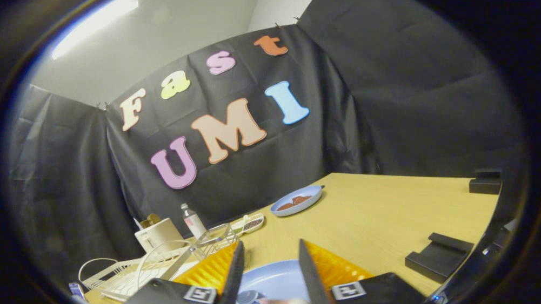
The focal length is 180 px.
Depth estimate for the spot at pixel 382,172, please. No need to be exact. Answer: around 34 inches
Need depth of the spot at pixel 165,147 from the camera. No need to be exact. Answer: around 40 inches
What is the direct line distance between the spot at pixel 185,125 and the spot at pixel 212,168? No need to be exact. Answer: around 15 inches
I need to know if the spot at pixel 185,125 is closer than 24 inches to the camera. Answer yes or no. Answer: no
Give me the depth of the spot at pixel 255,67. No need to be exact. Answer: around 43 inches
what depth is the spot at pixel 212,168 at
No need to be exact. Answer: around 40 inches
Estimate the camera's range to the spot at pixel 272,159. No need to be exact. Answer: around 40 inches
